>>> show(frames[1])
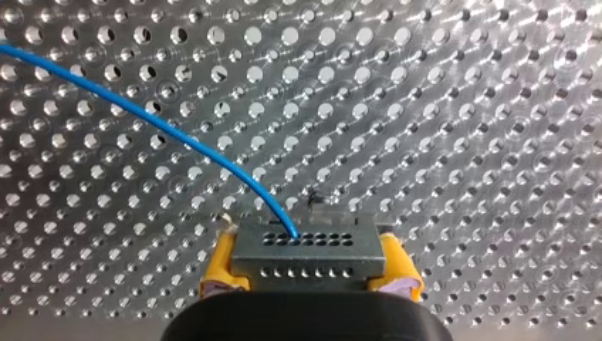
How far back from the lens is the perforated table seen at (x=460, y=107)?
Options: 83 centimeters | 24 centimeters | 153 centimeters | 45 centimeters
24 centimeters
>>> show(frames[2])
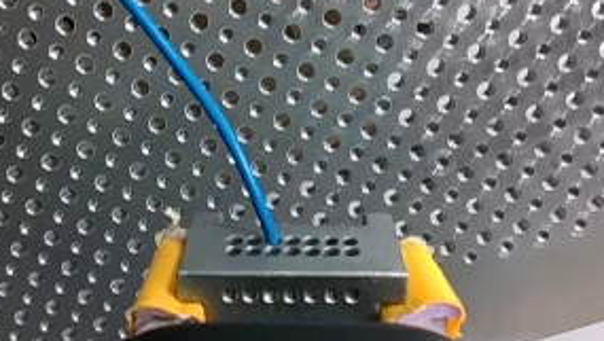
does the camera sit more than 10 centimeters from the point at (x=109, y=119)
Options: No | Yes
Yes
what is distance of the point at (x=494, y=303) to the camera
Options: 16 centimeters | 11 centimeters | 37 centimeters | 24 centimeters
37 centimeters
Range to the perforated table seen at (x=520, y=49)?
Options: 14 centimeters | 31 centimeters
31 centimeters
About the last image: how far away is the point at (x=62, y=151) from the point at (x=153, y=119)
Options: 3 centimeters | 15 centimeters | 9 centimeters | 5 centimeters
5 centimeters
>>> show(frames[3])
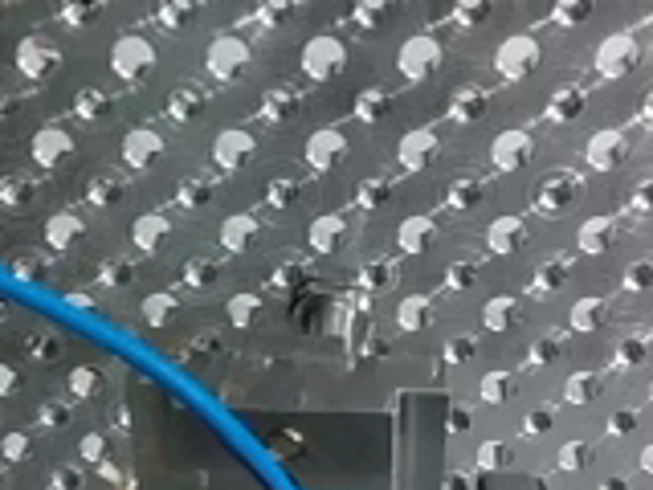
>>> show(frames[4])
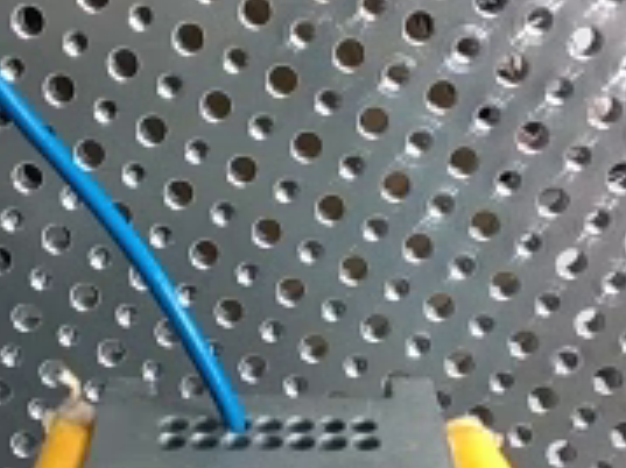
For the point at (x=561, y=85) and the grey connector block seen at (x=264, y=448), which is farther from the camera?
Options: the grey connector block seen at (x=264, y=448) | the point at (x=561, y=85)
the point at (x=561, y=85)
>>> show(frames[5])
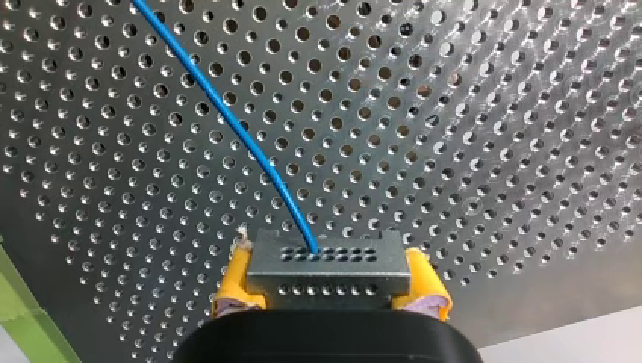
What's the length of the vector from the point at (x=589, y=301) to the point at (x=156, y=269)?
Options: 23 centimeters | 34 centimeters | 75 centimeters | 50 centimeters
34 centimeters
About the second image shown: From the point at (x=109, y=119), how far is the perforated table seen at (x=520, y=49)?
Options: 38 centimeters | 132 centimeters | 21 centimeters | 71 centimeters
21 centimeters
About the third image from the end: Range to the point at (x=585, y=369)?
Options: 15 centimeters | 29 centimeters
29 centimeters
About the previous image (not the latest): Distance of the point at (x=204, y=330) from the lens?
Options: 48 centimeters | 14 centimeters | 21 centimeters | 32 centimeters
32 centimeters
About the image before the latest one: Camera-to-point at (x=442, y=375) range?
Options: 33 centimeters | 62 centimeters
33 centimeters
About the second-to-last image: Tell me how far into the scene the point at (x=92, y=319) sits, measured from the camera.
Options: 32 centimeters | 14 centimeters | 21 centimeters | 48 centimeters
32 centimeters
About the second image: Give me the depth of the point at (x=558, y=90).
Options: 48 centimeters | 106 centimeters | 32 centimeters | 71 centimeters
32 centimeters
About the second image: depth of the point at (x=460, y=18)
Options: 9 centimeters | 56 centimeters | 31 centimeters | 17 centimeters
31 centimeters
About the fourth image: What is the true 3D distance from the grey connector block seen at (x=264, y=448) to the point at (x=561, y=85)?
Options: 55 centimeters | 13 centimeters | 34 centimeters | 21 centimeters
21 centimeters
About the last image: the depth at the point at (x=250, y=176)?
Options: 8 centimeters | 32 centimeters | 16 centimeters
32 centimeters
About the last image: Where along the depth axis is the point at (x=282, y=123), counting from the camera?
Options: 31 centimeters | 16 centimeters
31 centimeters
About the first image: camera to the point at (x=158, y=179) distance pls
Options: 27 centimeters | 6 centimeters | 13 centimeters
27 centimeters
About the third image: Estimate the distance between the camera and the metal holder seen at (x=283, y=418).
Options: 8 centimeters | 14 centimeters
14 centimeters
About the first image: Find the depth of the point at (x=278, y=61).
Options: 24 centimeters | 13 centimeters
24 centimeters
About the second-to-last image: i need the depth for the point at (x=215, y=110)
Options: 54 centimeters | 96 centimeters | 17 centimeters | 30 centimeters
30 centimeters
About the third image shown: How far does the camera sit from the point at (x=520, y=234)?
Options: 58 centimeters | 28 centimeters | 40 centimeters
28 centimeters
